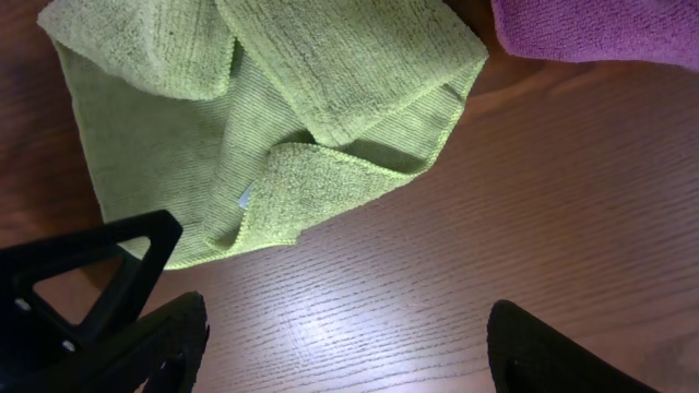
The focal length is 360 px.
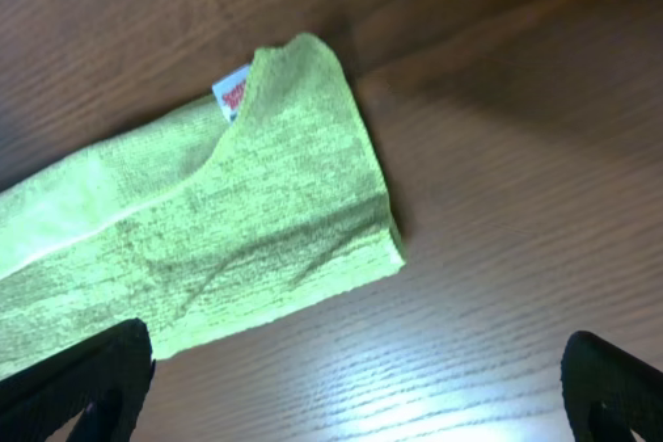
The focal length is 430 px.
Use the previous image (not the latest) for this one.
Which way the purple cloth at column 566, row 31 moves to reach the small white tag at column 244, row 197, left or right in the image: left.
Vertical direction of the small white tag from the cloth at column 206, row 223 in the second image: up
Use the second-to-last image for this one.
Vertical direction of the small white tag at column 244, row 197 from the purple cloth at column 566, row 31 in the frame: down
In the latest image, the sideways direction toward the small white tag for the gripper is left.
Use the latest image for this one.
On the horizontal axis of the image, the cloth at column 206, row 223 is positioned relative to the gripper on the left.
